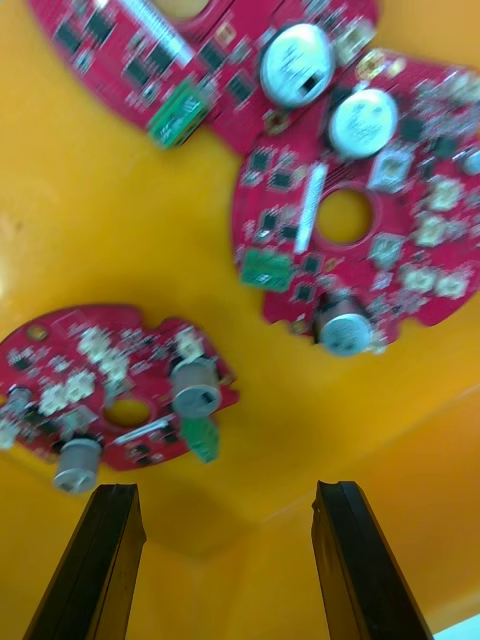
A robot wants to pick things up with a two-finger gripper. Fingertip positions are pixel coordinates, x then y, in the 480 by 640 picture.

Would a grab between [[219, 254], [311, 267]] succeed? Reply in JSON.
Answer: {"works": true}

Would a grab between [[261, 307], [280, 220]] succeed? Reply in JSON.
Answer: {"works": true}

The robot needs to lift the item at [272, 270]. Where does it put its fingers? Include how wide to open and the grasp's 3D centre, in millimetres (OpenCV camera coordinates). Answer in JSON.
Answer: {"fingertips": [[259, 306], [270, 220]], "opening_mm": 31, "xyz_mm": [11, -15, 133]}

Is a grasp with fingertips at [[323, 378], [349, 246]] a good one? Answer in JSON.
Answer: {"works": true}

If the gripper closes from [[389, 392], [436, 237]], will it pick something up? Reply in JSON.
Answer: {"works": false, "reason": "misses"}

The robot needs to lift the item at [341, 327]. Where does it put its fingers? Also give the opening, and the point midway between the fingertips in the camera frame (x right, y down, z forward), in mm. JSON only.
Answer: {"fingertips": [[279, 336], [396, 299]], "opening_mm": 42, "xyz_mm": [37, 3, 138]}

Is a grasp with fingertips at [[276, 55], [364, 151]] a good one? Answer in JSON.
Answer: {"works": false, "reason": "misses"}

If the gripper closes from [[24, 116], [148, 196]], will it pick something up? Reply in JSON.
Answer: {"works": false, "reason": "misses"}

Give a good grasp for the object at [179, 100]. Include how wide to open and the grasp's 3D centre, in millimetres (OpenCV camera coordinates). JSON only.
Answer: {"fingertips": [[137, 64], [225, 155]], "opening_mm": 33, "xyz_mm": [-13, -56, 110]}

